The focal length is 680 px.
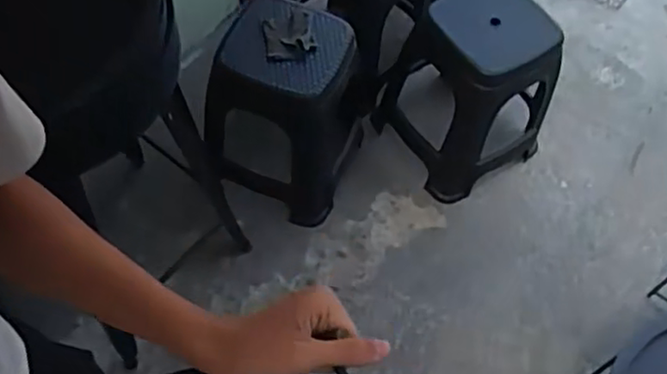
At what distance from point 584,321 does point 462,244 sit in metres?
0.36

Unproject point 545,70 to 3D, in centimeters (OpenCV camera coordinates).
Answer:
(51.1, -28.1, 163.5)

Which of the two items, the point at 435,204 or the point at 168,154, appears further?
the point at 435,204

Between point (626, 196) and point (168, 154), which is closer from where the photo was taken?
point (168, 154)

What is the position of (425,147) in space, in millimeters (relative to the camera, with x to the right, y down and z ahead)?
(262, -113, 1926)

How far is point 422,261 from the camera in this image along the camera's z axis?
5.931 feet

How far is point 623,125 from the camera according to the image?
83.50 inches

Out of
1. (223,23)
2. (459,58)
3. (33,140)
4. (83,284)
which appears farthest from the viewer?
(223,23)

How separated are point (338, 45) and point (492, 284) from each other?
0.74 metres

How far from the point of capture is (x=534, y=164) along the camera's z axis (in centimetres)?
199.5

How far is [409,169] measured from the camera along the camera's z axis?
76.52 inches

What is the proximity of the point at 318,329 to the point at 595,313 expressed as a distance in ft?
4.70

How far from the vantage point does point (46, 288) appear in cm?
51.3

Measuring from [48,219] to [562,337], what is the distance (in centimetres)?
146.3

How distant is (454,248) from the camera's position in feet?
6.01

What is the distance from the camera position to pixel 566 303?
5.751 ft

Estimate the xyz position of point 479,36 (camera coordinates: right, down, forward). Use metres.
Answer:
(0.349, -0.360, 1.615)

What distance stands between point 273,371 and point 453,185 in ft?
4.78

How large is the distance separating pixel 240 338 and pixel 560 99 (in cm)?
185.7

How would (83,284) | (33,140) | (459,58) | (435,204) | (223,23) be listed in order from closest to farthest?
(33,140)
(83,284)
(459,58)
(435,204)
(223,23)

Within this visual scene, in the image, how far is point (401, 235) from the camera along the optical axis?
1.85 m

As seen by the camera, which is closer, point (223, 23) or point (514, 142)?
point (514, 142)

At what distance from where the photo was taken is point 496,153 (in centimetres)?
194.6
